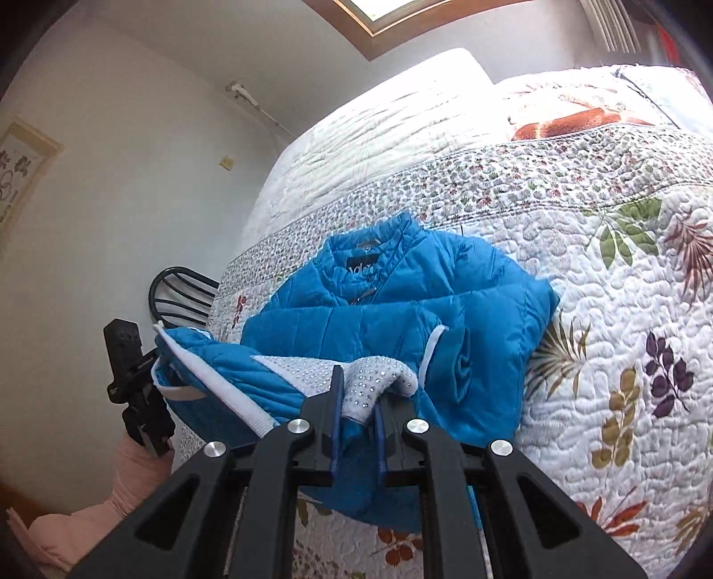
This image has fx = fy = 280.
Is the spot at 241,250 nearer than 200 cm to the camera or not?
yes

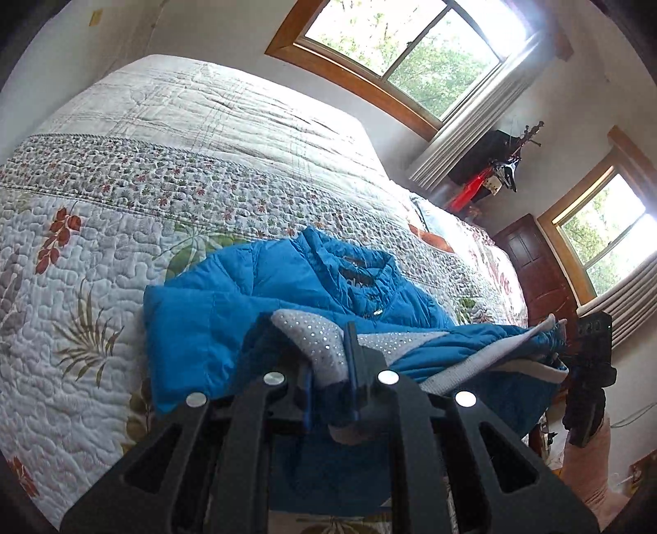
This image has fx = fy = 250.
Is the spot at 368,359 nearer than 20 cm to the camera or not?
yes

